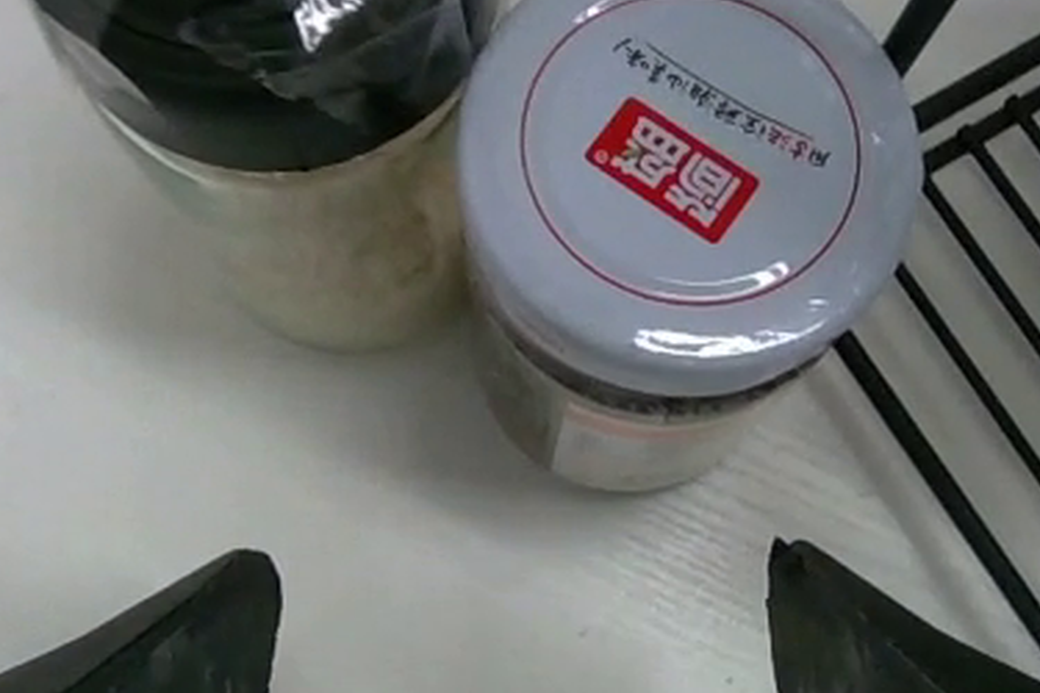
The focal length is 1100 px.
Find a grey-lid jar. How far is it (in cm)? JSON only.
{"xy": [689, 145], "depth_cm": 14.1}
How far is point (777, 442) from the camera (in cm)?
23.1
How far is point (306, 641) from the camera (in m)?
0.218
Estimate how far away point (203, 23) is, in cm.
12.6
